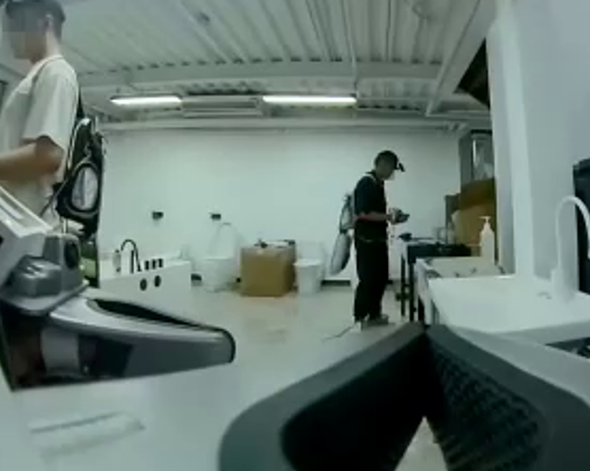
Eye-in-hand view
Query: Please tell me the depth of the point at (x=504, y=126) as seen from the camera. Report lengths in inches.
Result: Around 71.7 inches.
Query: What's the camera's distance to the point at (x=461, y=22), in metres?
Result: It's roughly 1.947 metres from the lens.
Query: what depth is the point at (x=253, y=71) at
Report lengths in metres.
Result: 3.512 metres or so.
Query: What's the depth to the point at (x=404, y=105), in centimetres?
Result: Its depth is about 396.0 centimetres.
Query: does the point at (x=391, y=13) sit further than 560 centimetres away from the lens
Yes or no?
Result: no
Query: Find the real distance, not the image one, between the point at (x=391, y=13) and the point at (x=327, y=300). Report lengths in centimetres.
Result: Straight line: 341.6 centimetres.
